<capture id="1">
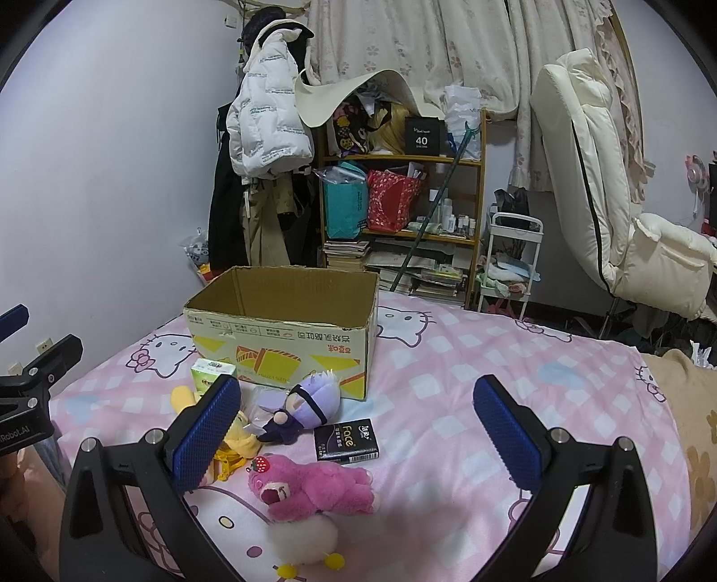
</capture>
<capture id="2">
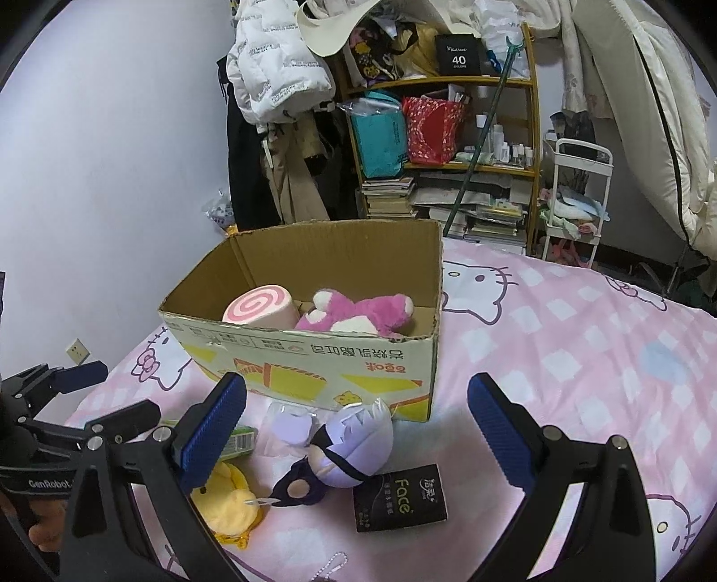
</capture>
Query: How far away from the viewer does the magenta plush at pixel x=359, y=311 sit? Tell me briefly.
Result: Somewhere near 25.4 cm.
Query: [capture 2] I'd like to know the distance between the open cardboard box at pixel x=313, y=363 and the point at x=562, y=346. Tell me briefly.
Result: roughly 25.3 cm
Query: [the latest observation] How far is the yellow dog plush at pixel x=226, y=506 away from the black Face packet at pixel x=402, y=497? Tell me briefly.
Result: Looks like 12.7 cm.
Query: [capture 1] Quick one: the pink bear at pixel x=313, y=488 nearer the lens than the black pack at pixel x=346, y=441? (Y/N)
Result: Y
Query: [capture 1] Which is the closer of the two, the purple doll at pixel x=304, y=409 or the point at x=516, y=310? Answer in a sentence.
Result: The purple doll at pixel x=304, y=409 is the nearer one.
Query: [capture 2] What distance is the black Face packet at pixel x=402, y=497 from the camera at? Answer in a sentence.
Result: Its depth is about 15.4 cm.
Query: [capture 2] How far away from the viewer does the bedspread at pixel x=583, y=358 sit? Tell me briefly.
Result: Close to 21.3 cm.
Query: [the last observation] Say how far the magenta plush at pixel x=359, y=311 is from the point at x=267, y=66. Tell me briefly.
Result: About 79.2 cm, straight-line.
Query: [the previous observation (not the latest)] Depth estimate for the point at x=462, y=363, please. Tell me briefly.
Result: Estimated at 38.7 cm.
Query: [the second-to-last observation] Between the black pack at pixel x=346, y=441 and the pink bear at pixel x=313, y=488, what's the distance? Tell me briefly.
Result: ~7.9 cm
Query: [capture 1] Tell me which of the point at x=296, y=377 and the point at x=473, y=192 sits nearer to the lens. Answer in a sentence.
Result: The point at x=296, y=377 is in front.
